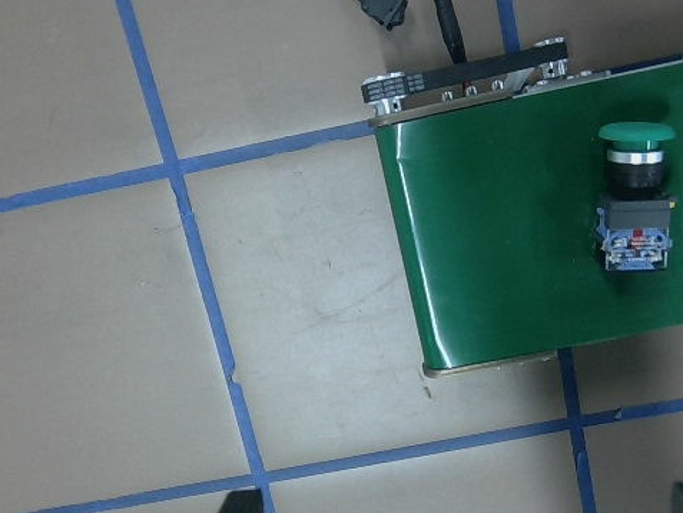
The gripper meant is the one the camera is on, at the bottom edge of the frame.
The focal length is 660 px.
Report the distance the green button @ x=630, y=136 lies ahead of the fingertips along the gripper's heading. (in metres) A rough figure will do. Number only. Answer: 0.21
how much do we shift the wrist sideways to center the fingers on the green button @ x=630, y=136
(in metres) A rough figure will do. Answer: right: 0.10
